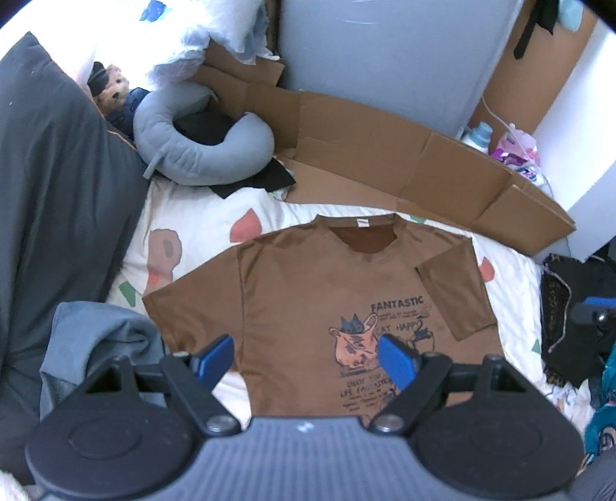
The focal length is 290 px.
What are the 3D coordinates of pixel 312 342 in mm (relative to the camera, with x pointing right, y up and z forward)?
(15, -124, 491)

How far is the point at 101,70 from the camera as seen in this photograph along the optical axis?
0.338 metres

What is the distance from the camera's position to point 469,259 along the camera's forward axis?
58.7 cm

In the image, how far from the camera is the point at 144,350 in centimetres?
39.9

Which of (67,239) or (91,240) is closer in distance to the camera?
(67,239)

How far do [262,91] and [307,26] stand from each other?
0.179 metres

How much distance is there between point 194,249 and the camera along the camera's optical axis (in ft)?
1.656

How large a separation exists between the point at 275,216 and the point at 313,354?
0.913ft

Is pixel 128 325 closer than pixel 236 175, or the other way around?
pixel 128 325

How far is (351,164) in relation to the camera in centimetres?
66.0

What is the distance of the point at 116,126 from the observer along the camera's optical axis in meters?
0.438

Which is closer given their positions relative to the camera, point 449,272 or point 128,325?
point 128,325

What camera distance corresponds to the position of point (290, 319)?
0.503 m

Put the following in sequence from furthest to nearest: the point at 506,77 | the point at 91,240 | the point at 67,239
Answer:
the point at 506,77
the point at 91,240
the point at 67,239

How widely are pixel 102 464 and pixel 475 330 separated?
2.097ft

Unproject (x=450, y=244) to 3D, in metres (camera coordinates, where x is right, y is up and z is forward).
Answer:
(0.347, 0.062, 0.608)

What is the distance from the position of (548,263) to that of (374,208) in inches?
20.27

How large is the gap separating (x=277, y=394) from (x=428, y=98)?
2.103ft

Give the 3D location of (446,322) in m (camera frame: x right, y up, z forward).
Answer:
(0.293, -0.105, 0.527)

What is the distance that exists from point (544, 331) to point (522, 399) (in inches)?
28.61

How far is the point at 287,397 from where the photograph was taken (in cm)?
44.5

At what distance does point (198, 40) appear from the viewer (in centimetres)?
37.4

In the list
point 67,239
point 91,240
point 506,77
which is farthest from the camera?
point 506,77
